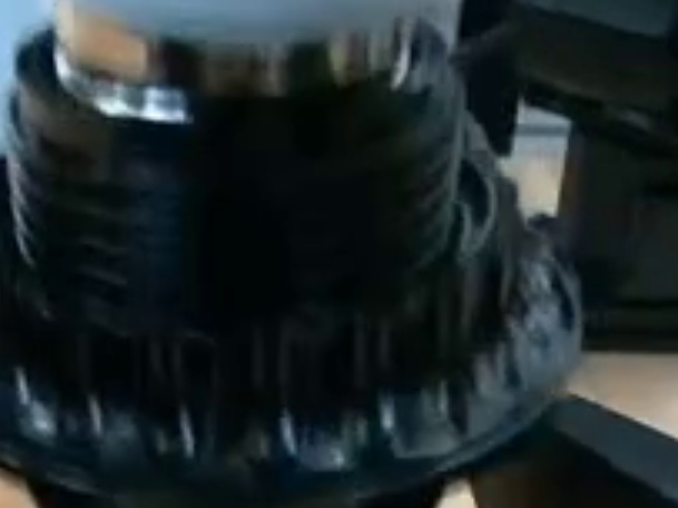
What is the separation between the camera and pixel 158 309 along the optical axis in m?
0.073

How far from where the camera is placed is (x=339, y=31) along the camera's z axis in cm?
7.0

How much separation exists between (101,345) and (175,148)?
0.049 ft

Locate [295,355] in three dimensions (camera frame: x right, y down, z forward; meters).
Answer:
(-0.003, 0.007, 0.074)

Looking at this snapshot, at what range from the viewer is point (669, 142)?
1.399 ft

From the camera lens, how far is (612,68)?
40.7 cm

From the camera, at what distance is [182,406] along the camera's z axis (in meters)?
0.074

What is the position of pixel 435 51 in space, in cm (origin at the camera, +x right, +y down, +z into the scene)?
(0.6, -1.4, 7.7)

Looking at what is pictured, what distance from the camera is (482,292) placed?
0.083 metres

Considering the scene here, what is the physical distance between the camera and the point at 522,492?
102mm

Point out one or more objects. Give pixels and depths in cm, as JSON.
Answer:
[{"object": "black socket", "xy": [242, 322], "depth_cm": 7.4}]

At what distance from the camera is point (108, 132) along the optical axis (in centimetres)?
7.0
